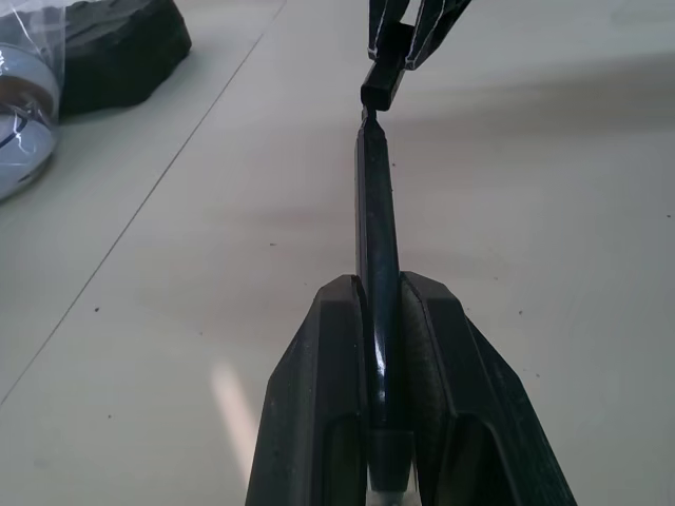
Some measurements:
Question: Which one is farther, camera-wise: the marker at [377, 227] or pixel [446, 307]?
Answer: the marker at [377, 227]

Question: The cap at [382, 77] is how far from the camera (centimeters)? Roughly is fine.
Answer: roughly 13 centimeters

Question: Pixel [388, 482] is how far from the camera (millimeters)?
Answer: roughly 74 millimeters

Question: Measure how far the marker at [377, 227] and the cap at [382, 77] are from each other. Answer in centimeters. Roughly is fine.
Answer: roughly 6 centimeters

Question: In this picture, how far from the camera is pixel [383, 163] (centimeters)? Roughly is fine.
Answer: roughly 11 centimeters

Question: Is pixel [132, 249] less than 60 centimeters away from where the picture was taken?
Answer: yes

